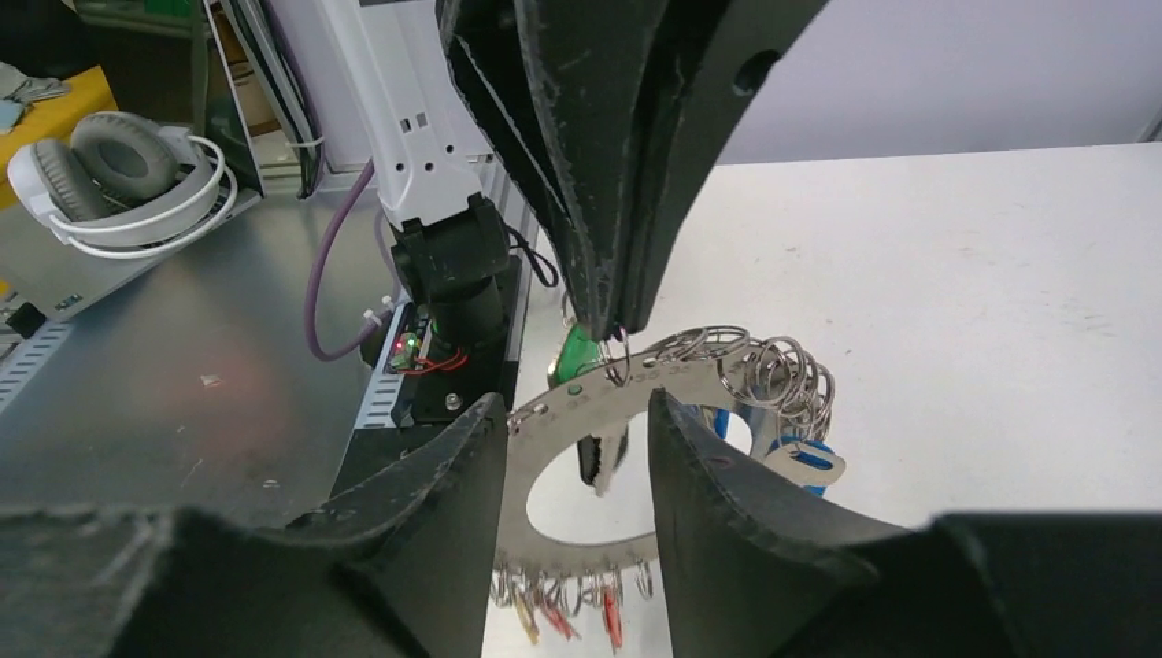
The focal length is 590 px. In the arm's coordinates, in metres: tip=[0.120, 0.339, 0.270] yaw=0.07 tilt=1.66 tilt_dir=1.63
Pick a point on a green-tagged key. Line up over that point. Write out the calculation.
Green-tagged key: pixel (603, 446)
Where the gripper would land: (576, 404)
Offset right in the picture: about 0.005 m
Offset up in the picture: about 0.011 m, after correcting for the viewing angle (in raw pixels, the point is below the landing spot)
Picture right, in the arm's axes = (cos(yaw), sin(yaw)) = (cos(0.07), sin(0.07)) = (0.998, 0.070)
Picture up, in the arm's axes = (-sin(yaw), cos(yaw)) = (-0.070, 0.998)
Move = offset right * picture right + offset up * picture up = 0.005 * (0.998, 0.070) + 0.011 * (-0.070, 0.998) = (0.004, 0.011) m
Target = tip + move = (0.120, 0.339) + (0.004, 0.011) = (0.124, 0.350) m
Distance to move = sqrt(0.004^2 + 0.011^2) = 0.012 m
Lined up already (within 0.02 m)? 0.012 < 0.02, so yes
